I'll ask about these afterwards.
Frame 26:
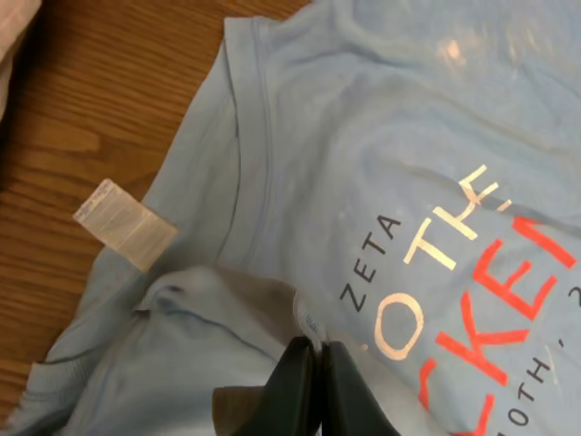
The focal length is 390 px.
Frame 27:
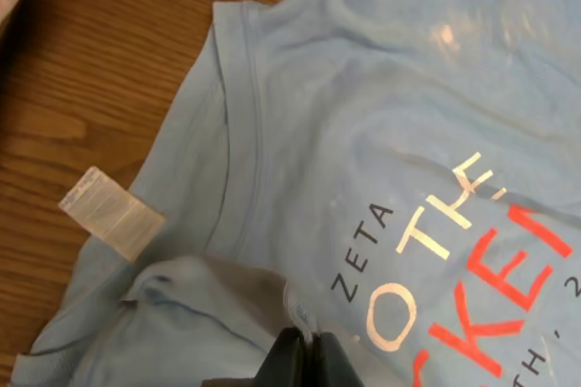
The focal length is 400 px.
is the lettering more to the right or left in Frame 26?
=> right
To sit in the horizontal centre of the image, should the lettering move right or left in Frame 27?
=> left
